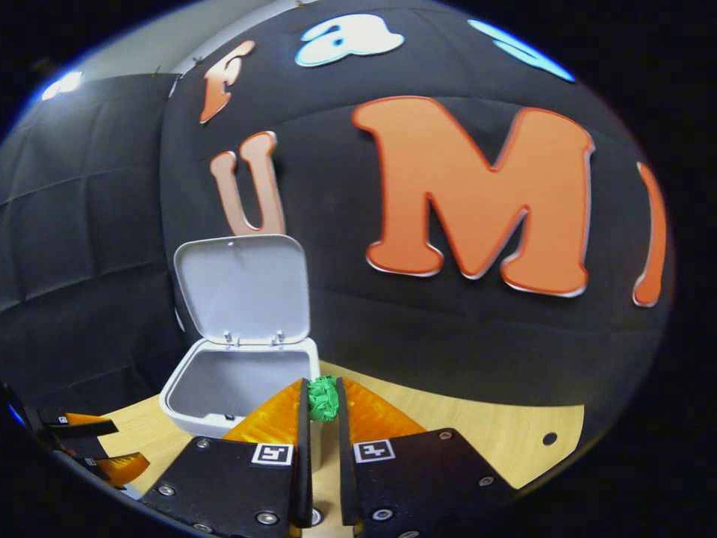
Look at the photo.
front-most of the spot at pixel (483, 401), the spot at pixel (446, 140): The spot at pixel (446, 140)
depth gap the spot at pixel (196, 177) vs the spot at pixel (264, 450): 43.7cm
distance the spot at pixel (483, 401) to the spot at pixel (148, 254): 111.0cm
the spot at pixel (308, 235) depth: 50.5cm
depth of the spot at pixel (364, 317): 53.1cm
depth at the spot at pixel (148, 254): 56.3cm
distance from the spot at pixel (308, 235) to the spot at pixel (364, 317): 24.2cm
